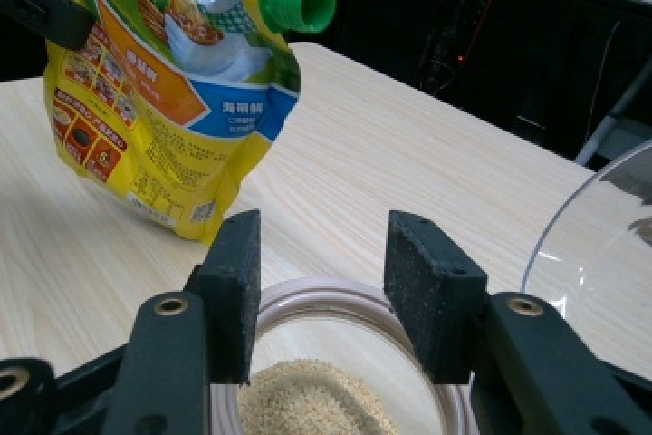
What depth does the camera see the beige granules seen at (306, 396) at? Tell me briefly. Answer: Close to 14.0 cm.
